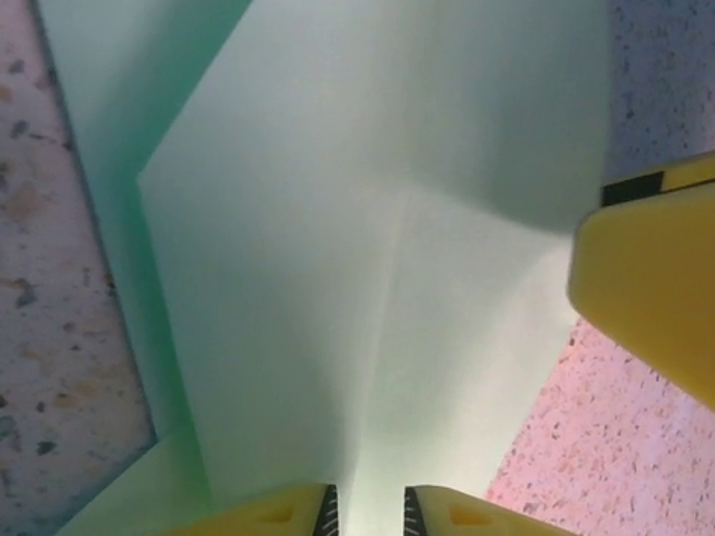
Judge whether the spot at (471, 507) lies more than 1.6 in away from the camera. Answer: Yes
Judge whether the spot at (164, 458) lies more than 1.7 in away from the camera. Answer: Yes
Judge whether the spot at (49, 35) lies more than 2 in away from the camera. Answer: Yes
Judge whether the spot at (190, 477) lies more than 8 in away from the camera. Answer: No
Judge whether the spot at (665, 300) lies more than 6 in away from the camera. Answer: No
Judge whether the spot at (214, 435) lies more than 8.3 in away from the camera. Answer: No
